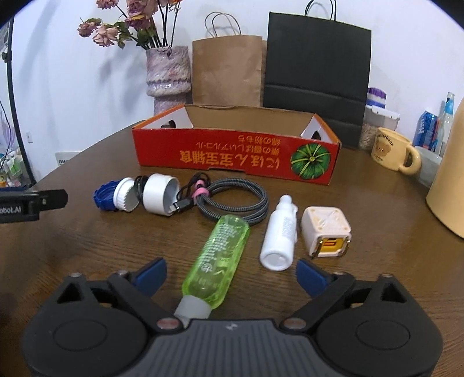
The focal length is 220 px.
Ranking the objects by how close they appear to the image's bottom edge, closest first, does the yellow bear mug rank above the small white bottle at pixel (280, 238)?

no

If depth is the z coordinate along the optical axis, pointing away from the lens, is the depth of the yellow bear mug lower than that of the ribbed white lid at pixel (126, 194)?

no

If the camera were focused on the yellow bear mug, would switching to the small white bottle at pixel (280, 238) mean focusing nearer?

yes

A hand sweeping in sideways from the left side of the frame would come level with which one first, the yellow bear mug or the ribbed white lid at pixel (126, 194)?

the ribbed white lid

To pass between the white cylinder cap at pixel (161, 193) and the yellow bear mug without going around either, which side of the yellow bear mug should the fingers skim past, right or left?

left

